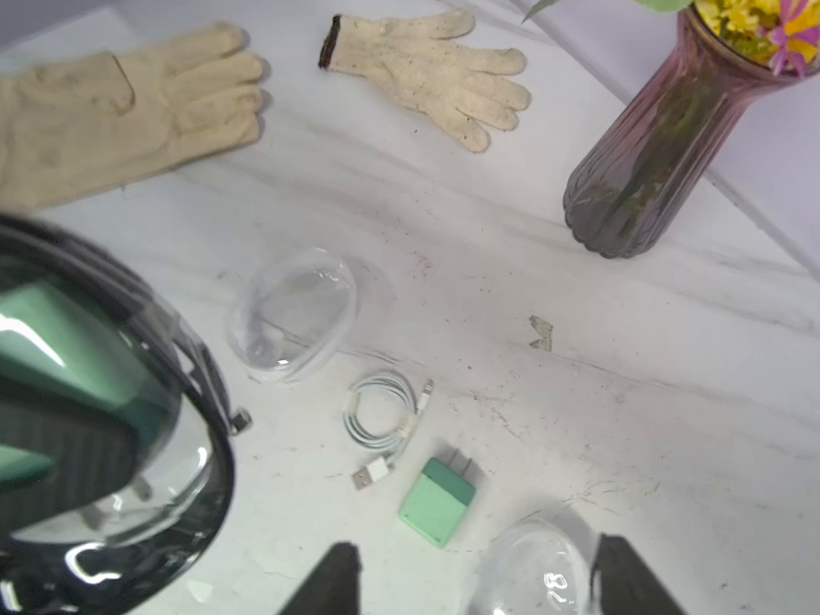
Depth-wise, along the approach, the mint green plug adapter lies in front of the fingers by 16 cm.
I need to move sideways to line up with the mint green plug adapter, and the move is 3 cm left.
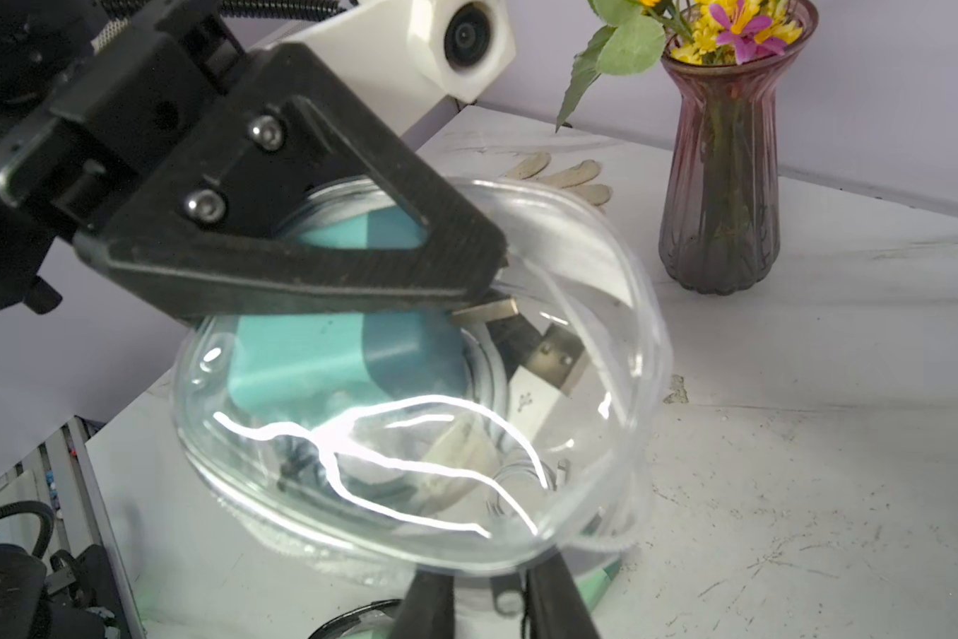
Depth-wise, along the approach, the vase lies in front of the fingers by 33 cm.
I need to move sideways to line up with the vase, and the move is 20 cm right.
